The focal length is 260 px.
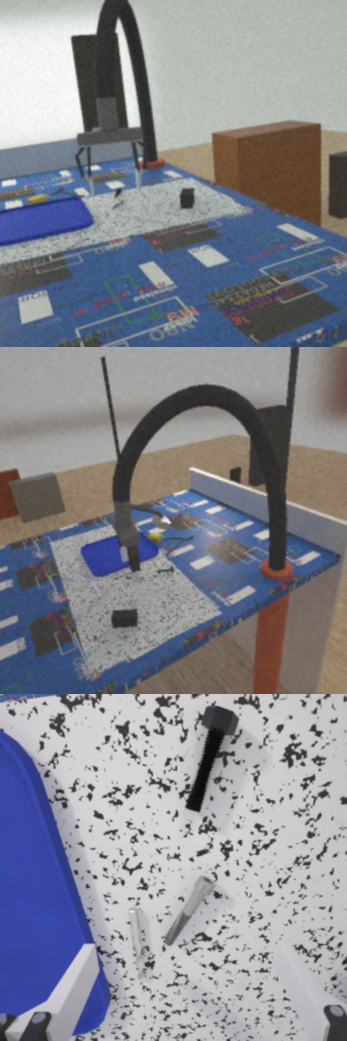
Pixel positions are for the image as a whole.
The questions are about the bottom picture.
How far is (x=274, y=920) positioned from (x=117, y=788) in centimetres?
13.6

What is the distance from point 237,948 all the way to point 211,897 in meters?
0.048

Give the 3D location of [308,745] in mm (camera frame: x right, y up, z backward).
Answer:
(75, 67, -138)

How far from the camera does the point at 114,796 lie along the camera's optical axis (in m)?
0.155

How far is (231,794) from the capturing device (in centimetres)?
15.0

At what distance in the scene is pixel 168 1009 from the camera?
0.218 metres

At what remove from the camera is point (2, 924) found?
190mm

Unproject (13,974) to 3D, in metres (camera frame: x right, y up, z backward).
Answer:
(-0.124, -0.083, -0.207)

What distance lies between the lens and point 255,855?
0.534 feet

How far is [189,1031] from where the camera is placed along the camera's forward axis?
8.92 inches

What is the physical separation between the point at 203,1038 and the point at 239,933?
115 millimetres

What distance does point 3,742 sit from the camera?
0.137 m

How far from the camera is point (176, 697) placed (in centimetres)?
13.4

